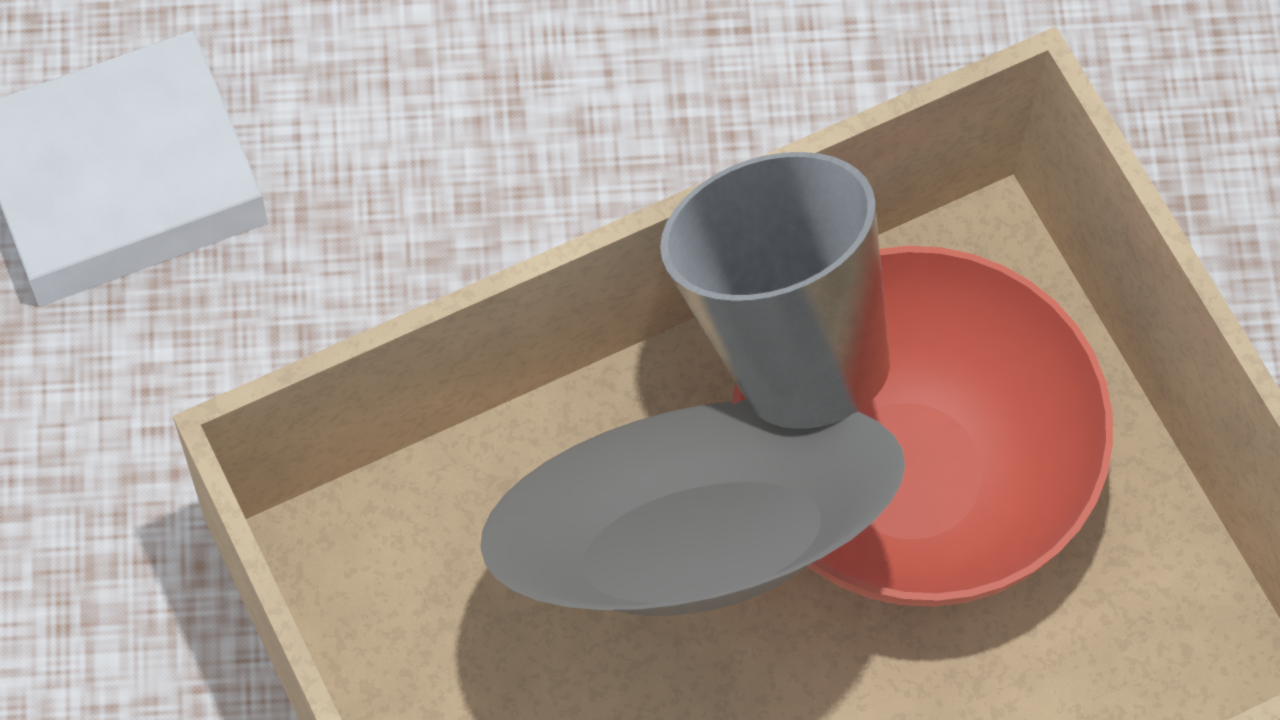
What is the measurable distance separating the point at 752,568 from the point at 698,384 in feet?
0.59

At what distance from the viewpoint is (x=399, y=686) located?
136.0 cm

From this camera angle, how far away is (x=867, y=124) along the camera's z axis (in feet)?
4.38

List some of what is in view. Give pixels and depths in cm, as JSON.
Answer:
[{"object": "box", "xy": [122, 168], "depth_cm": 142.3}, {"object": "plate", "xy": [689, 510], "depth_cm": 130.6}]

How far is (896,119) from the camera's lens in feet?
4.39

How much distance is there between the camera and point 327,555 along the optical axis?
138.2cm

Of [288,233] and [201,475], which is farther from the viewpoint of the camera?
[288,233]

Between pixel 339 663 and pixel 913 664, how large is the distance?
0.793 feet

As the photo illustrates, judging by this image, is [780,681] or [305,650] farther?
[780,681]

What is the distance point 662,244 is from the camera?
1288mm

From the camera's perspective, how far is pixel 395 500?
139.2 cm

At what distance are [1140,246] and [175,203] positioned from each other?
417 mm

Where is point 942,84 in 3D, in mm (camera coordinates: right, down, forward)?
(125, -114, 1343)

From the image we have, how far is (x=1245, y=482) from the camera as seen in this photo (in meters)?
1.35

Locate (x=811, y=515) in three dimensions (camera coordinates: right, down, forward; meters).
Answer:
(0.068, 0.061, 1.279)

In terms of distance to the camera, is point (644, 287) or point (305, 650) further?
point (644, 287)

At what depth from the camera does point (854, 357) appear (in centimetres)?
128.9

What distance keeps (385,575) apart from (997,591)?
260 millimetres
